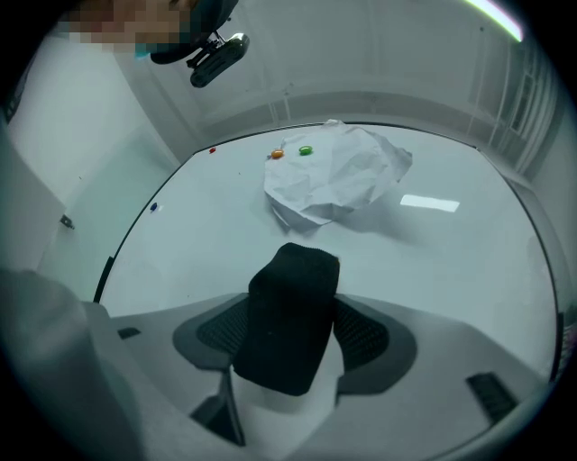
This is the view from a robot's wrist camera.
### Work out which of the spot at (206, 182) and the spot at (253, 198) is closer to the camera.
spot at (253, 198)

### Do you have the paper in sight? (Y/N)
Y

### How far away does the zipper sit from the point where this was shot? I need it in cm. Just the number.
zipper not found

